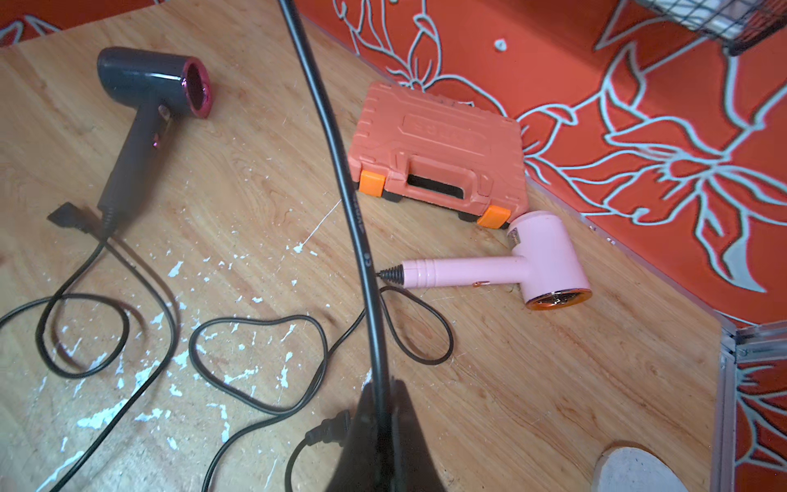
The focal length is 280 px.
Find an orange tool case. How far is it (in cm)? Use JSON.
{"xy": [435, 151], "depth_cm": 41.0}
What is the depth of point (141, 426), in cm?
25.8
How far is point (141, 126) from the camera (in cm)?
35.7
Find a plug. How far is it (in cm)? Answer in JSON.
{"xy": [332, 431], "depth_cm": 27.1}
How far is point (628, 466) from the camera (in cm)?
30.5
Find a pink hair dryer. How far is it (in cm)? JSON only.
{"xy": [542, 265], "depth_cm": 34.6}
